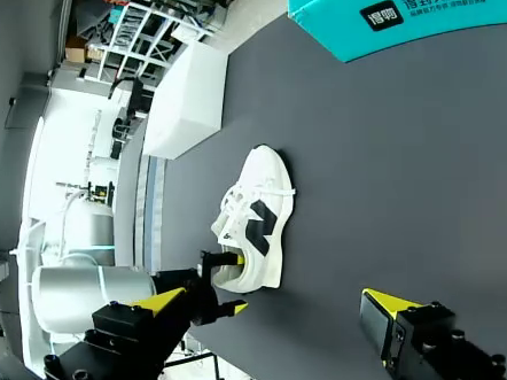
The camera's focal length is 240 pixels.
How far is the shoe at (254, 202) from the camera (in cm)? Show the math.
True size ≈ 27.8 cm
Endpoints: (239, 291), (264, 146)
Size in the image = sqrt((264 - 239)^2 + (291 - 146)^2) = 147 px
Distance from the camera = focal length * true size / size in the image = 240 * 27.8 / 147 = 45.4 cm
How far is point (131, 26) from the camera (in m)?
2.344
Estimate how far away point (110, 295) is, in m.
0.250
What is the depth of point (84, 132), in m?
3.490
